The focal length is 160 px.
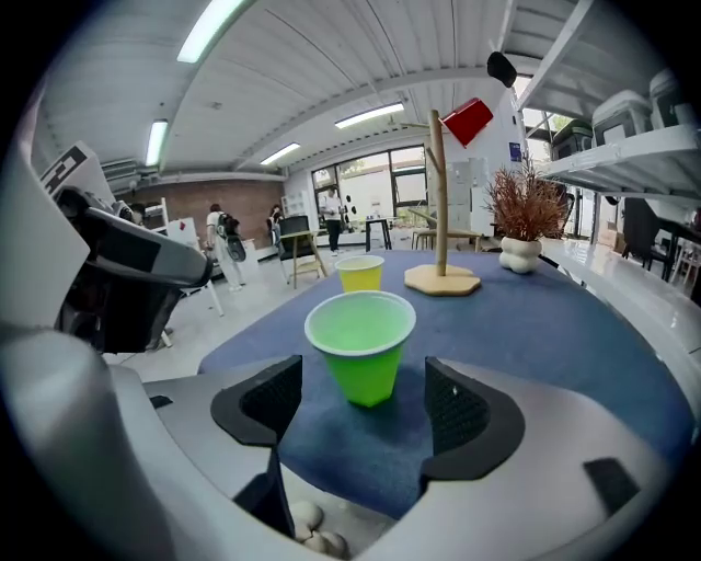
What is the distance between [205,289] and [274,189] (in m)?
3.677

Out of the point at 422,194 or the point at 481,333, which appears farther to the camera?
the point at 422,194

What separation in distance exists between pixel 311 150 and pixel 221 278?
409.1 centimetres

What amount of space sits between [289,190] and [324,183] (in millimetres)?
1294

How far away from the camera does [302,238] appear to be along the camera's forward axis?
222.6cm

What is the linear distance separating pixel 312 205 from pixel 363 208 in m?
1.611

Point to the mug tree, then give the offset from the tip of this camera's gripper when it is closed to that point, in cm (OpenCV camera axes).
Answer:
(440, 197), offset (15.7, -20.4, 16.4)

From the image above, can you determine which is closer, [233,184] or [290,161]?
[233,184]

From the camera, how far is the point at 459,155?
2714 mm

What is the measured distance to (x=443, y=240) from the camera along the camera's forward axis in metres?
0.298

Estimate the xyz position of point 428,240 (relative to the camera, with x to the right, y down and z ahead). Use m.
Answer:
(1.518, -0.848, 3.423)

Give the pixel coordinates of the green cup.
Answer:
[360, 340]

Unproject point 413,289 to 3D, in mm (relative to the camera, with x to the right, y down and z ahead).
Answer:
(102, 20, 304)

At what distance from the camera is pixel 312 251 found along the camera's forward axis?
7.400 ft

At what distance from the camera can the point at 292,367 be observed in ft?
0.249

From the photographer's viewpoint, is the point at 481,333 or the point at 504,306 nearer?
the point at 481,333

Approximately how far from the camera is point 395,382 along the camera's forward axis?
132mm

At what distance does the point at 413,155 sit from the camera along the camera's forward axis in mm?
3425

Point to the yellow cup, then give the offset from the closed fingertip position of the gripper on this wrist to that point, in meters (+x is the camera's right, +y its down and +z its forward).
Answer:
[360,272], offset (0.009, -0.062, 0.108)

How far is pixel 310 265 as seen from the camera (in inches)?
87.45

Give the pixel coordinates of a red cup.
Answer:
(468, 119)
